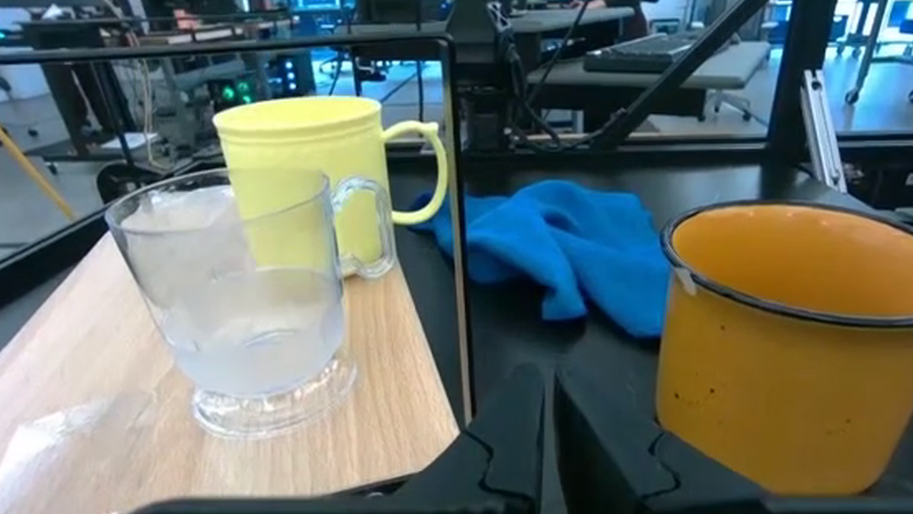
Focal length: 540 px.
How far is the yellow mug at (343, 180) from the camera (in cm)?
30.3
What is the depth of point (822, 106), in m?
0.596
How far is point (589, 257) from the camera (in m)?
0.380
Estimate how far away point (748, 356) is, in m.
0.192
